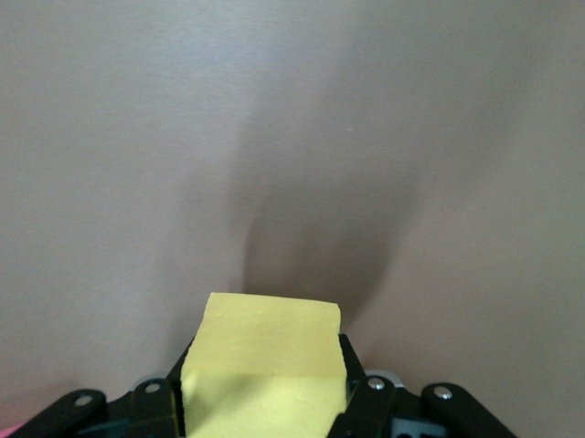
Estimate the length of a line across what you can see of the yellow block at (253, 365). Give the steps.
True size ≈ 5.2 cm
Edges: (184, 365), (344, 365)
Size in pixels = 344 - 184 = 160 px
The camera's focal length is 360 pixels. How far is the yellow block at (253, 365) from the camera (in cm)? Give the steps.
Distance = focal length × true size / size in pixels = 360 × 5.2 / 160 = 11.7 cm
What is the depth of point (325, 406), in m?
0.111
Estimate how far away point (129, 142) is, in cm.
18.4
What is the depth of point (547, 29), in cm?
19.4
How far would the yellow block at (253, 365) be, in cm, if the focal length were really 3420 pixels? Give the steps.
Distance = focal length × true size / size in pixels = 3420 × 5.2 / 160 = 111.2 cm
